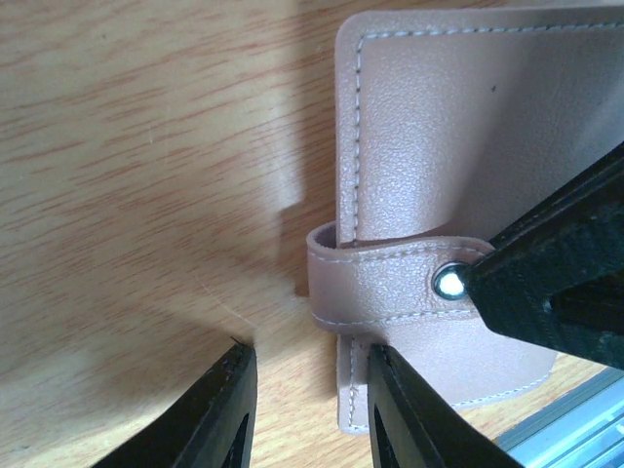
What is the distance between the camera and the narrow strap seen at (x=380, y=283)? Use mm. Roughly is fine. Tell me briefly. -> The camera is 81 millimetres from the narrow strap seen at (x=380, y=283).
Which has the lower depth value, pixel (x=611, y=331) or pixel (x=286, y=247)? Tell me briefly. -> Pixel (x=611, y=331) sits closer.
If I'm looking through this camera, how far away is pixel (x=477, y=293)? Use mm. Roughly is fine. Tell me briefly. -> The camera is 77 millimetres from pixel (x=477, y=293).
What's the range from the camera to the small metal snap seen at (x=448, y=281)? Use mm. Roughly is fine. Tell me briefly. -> Its depth is about 82 millimetres.
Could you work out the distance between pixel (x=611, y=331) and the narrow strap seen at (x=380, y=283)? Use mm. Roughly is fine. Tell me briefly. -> I'd say 40 millimetres.
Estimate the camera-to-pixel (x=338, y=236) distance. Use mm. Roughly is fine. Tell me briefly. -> Depth: 78 millimetres.
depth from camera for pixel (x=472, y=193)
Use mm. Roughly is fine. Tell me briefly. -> Around 79 millimetres.
